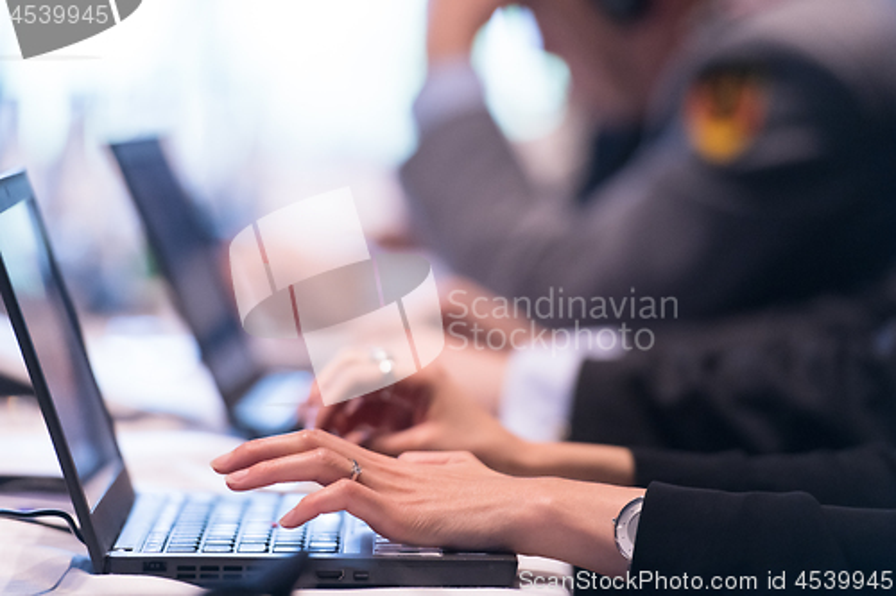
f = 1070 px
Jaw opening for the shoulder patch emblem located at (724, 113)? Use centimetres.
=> Width-wise, the shoulder patch emblem located at (724, 113) comes in at 6.1 cm.
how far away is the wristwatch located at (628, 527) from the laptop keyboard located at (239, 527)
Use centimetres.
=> In the real scene, the laptop keyboard located at (239, 527) and the wristwatch located at (628, 527) are separated by 19.6 cm, point to point.
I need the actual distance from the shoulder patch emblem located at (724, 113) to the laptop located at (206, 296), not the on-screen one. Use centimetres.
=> The shoulder patch emblem located at (724, 113) and the laptop located at (206, 296) are 41.8 cm apart.
